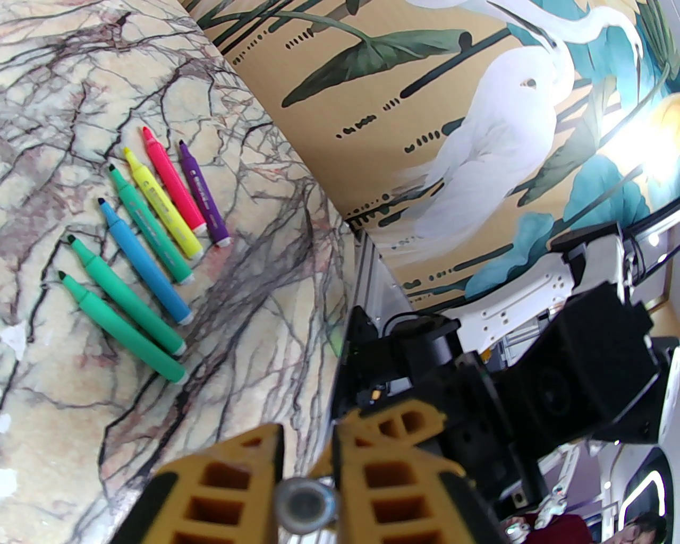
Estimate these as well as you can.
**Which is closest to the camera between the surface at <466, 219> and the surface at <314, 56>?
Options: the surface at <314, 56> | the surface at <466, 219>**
the surface at <314, 56>

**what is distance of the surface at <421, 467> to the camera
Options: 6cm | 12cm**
6cm

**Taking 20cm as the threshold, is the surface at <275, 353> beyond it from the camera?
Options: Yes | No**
Yes

